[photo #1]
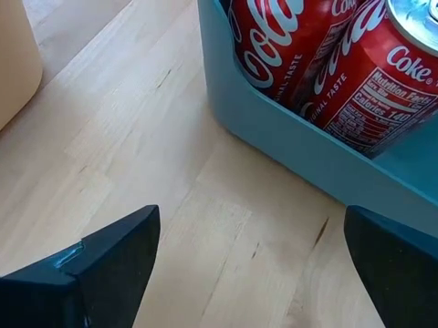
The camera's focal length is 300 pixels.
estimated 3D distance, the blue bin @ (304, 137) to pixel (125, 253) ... 118 millimetres
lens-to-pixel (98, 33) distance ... 256 millimetres
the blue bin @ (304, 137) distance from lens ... 163 millimetres
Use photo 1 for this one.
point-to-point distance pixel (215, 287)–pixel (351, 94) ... 140 millimetres
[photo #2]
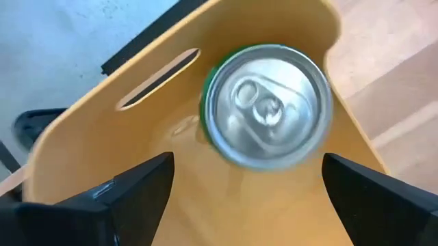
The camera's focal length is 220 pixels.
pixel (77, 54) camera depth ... 1078 millimetres
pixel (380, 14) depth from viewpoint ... 205 millimetres
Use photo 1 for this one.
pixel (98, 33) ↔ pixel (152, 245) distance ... 227 millimetres
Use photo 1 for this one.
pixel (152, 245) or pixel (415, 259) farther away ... pixel (152, 245)
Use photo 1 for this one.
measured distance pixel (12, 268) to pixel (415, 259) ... 207 millimetres
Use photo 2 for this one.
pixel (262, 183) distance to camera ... 224 millimetres
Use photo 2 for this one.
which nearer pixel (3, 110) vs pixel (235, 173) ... pixel (235, 173)
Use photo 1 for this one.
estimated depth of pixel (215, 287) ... 189 millimetres
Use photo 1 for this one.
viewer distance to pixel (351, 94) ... 150 millimetres
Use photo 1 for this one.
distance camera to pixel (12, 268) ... 176 millimetres
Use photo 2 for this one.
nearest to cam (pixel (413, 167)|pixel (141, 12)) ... pixel (413, 167)
